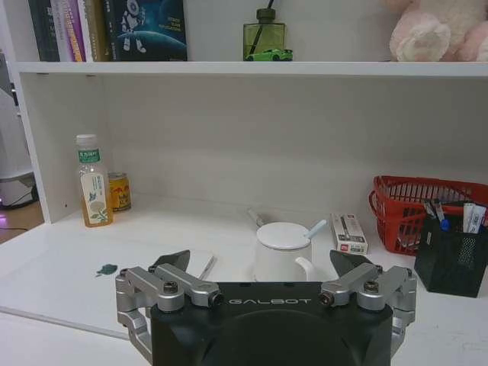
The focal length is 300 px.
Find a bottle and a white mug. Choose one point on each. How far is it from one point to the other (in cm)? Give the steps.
Bottle: at (94, 177), depth ≈ 63.5 cm
White mug: at (284, 249), depth ≈ 41.9 cm
Gap in the image plane ≈ 39.2 cm
Depth gap = 63.5 - 41.9 = 21.6 cm
Distance = sqrt(gap in the image plane^2 + depth gap^2) = sqrt(39.2^2 + 21.6^2) = 44.8 cm
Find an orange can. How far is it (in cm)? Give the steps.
Pixel: (119, 182)
Edges: (118, 172), (122, 210)
Size in pixels = sqrt((122 - 118)^2 + (210 - 172)^2) = 38 px
True size ≈ 9.5 cm
Distance from the camera = focal length * true size / size in pixels = 300 * 9.5 / 38 = 75.0 cm
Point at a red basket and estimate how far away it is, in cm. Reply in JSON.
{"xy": [404, 209], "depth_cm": 53.9}
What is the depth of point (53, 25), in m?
0.613
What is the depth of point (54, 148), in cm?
66.9
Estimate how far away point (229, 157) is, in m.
0.776
